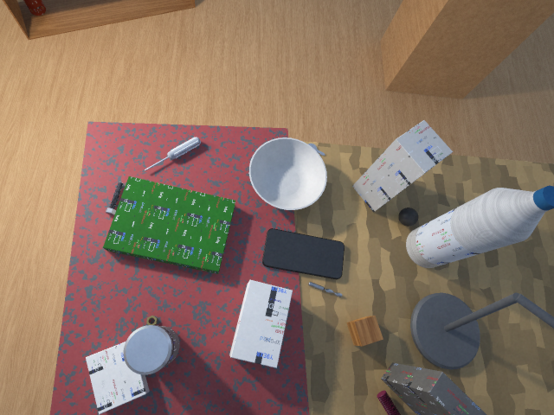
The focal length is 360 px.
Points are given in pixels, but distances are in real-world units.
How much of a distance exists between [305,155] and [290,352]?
1.281ft

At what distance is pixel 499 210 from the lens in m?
0.519

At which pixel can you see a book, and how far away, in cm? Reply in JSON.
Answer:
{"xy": [170, 225], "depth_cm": 66.2}

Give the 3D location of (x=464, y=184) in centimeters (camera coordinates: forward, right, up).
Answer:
(82.9, 43.5, 5.3)

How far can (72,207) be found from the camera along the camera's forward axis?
1413 millimetres

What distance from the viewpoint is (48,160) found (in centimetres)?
145.9

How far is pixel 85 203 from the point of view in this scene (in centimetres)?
67.8

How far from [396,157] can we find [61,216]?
4.301 ft

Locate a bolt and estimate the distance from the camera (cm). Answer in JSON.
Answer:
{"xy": [114, 200], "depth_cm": 67.7}

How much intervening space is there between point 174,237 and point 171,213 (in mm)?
46

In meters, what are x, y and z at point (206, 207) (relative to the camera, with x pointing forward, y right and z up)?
(0.684, -0.135, 0.001)

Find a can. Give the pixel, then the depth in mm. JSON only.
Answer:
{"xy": [151, 348], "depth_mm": 506}

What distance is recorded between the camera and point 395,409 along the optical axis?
2.053ft

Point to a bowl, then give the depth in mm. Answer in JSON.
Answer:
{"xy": [287, 174], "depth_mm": 760}

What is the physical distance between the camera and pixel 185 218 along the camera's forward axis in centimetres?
67.0

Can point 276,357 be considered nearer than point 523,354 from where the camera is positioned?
Yes

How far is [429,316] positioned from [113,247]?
60.7 centimetres

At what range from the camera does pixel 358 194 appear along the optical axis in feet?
2.547

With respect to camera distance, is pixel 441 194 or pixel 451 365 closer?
pixel 451 365

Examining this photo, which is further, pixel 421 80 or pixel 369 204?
pixel 421 80

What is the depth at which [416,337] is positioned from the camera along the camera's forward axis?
67.9 centimetres
